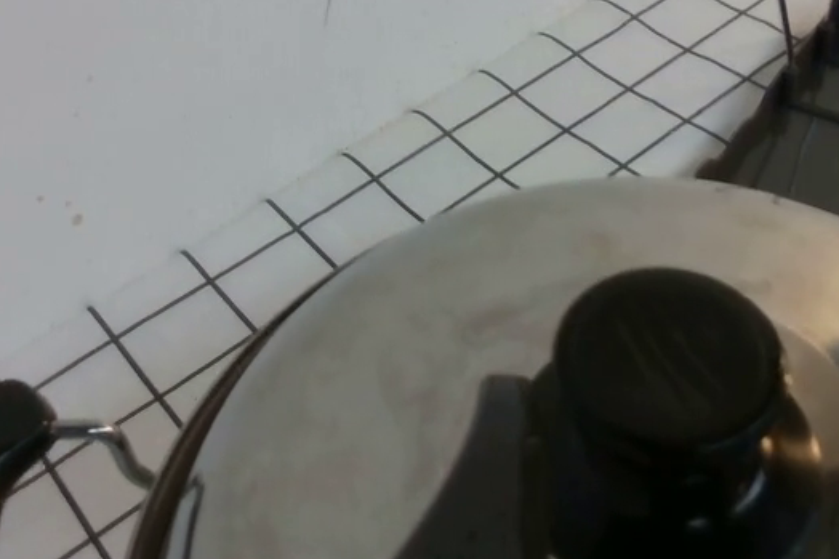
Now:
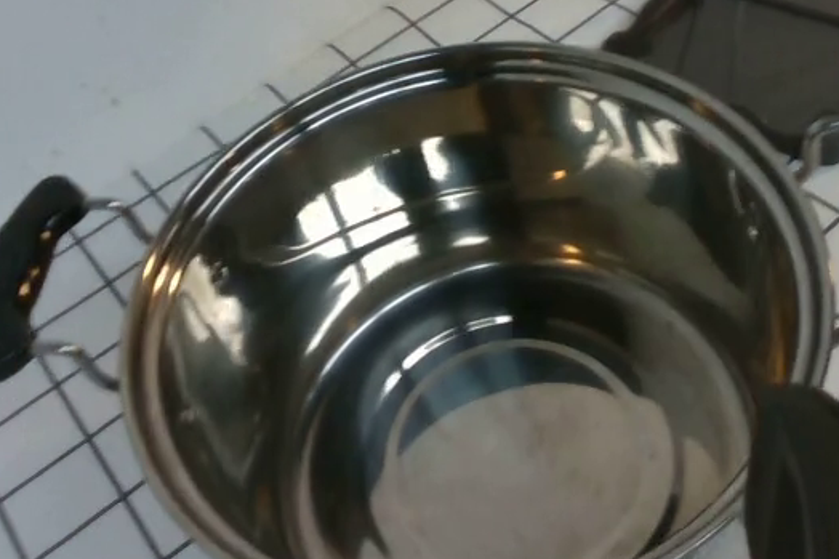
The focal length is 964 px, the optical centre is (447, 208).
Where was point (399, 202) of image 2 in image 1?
hidden
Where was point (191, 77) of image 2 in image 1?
[179, 190]
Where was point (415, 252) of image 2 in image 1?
hidden
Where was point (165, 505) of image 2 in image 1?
out of view
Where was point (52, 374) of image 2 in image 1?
out of view
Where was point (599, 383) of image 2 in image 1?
out of view
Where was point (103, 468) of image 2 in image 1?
out of view
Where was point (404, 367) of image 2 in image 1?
out of view
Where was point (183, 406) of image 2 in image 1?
out of view
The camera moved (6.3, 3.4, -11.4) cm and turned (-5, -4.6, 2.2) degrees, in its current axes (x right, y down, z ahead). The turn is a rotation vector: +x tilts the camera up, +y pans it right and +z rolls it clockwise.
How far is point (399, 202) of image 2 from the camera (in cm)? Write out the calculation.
In image 1: hidden, so can't triangulate
Depth by eye ≈ 44.7 cm
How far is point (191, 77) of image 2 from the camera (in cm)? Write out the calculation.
In image 1: (179, 190)
Lens distortion: small
Without the rotation = (179, 190) rotated by (5, 4.6, -2.2) degrees = (258, 115)
Disparity in x = 258 - 191 = 67 px
Pixels from centre = 258 - 447 = -189 px
Depth = (focal length · move right - pixels from centre · move ahead) / disparity = (964 · 6.3 - (-189) · (-11.4)) / 67 = (6073.2 - 2154.6) / 67 = 3918.6 / 67 = 58.5 cm
